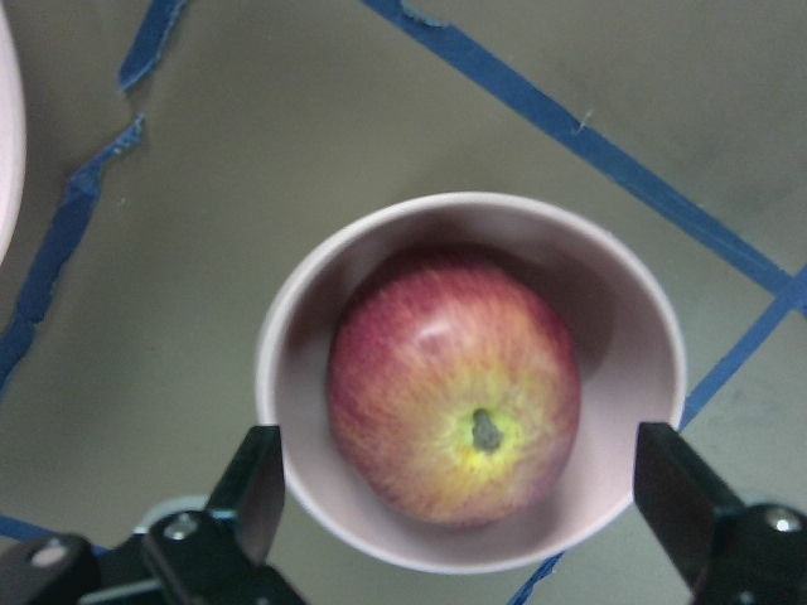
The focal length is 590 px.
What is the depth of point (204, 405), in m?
0.218
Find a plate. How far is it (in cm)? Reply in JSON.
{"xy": [13, 110], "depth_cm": 14.9}
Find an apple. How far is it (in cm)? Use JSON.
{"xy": [455, 381], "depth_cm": 16.5}
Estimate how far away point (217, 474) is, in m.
0.230
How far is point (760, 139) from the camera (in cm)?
20.7
